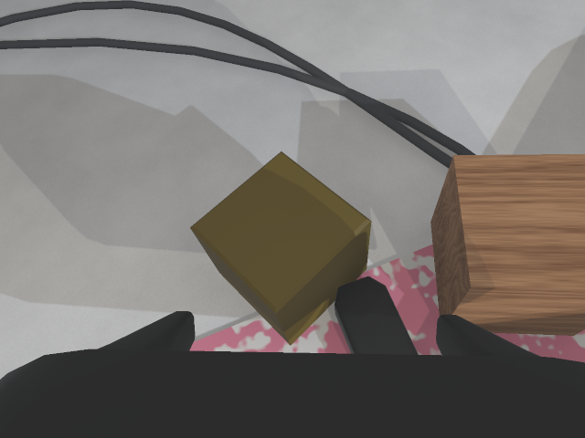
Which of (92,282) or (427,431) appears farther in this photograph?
(92,282)

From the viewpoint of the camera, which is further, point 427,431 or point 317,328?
point 317,328

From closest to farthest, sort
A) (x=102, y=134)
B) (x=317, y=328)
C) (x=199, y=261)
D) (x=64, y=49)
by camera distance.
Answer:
(x=317, y=328)
(x=199, y=261)
(x=102, y=134)
(x=64, y=49)

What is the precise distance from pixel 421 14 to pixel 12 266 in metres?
0.254

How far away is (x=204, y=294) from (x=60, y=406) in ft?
0.417

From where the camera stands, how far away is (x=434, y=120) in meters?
0.220

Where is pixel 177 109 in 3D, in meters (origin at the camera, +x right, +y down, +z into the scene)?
(-0.062, -0.060, 0.243)

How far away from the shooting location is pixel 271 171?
16.0 cm

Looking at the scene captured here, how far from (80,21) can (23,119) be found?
84 millimetres

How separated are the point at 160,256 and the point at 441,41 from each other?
18.8 cm

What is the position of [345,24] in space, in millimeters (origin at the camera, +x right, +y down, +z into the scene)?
(31, -114, 262)

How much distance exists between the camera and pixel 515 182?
0.472 ft

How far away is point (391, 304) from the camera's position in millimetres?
160

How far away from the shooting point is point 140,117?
0.796 ft

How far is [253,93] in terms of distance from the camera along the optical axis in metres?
0.242

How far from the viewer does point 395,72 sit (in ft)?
0.783

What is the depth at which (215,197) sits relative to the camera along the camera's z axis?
0.695 ft
